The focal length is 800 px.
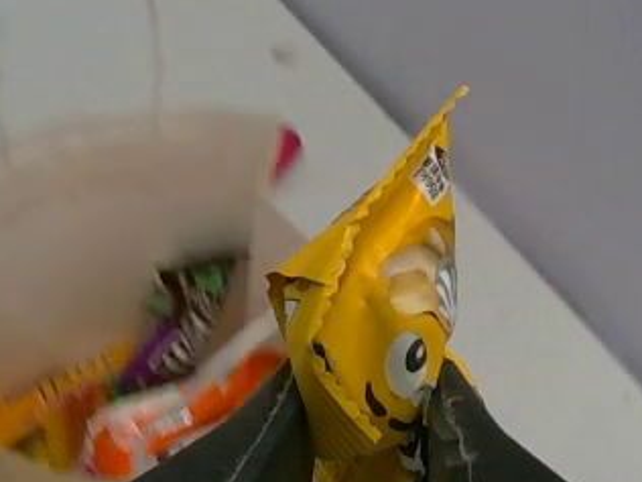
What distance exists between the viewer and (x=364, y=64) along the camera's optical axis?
2.855ft

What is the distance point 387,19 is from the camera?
0.814m

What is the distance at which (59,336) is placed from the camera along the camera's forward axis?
0.510 metres

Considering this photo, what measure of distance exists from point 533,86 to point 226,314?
34.9 centimetres

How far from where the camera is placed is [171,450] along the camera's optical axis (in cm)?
39.2

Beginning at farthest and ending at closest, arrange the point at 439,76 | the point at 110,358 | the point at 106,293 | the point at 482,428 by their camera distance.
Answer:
the point at 439,76 > the point at 110,358 > the point at 106,293 > the point at 482,428

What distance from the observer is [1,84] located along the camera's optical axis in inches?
30.74

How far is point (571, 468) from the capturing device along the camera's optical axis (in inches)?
24.81

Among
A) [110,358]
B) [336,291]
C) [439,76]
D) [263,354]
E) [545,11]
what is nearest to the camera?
[336,291]

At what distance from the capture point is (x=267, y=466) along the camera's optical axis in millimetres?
94

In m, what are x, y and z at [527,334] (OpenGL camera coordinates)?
(0.188, -0.085, -0.709)

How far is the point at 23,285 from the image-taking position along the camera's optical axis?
0.452 metres

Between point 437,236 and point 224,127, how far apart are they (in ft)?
1.074

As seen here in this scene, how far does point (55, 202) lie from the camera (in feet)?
1.391

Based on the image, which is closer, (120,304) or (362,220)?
(362,220)

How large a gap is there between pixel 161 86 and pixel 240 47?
110 mm

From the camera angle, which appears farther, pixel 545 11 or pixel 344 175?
pixel 344 175

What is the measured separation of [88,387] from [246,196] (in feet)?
0.585

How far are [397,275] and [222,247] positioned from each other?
0.394 metres

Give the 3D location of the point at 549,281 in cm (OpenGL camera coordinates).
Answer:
(22.2, -3.9, -75.3)

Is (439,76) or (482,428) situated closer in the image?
(482,428)

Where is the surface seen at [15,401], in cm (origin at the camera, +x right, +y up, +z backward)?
(-19.5, -10.3, -52.6)

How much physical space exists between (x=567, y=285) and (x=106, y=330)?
1.386 feet
